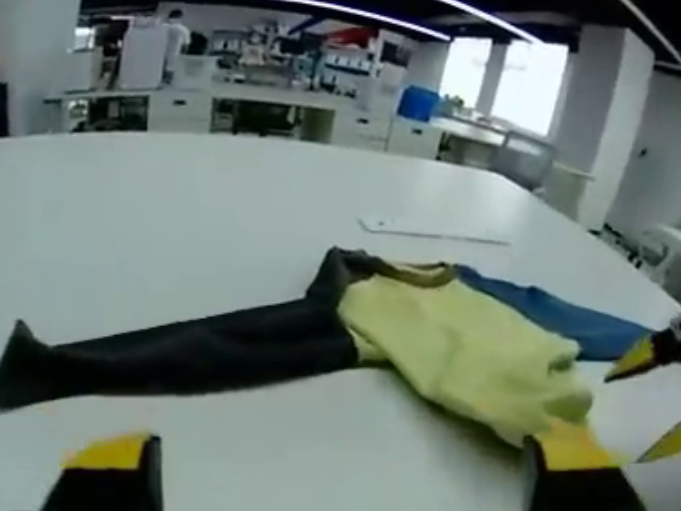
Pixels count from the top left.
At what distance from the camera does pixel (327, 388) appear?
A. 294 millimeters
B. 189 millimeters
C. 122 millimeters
A.

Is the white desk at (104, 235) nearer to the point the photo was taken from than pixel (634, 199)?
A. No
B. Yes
B.

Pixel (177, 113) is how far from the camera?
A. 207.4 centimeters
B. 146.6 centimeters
A.

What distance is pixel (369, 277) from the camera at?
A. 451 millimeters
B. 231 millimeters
A.

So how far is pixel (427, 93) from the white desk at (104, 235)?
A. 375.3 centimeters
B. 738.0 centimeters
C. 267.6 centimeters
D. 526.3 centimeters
C.

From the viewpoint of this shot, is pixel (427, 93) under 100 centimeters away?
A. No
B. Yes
A.

